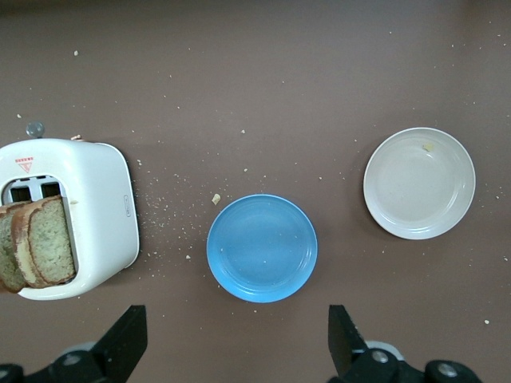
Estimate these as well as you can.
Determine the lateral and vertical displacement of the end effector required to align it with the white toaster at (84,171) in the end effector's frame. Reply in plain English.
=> It's 22.8 cm left and 7.1 cm up.
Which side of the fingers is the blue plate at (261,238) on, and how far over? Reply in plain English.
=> For the blue plate at (261,238): 1.6 cm right.
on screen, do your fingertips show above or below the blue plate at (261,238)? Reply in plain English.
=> The fingertips appear below the blue plate at (261,238) in the frame.
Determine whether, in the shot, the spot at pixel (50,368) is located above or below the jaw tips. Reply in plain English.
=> The spot at pixel (50,368) appears below the jaw tips in the shot.
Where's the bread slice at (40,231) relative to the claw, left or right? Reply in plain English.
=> Going by the photo, left.
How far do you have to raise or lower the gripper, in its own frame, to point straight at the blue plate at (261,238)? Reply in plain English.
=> The gripper should go 5.4 cm down.
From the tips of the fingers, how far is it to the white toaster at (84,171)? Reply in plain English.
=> approx 35.6 cm
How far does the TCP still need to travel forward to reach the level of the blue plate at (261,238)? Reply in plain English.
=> 40.1 cm from the fingertips.
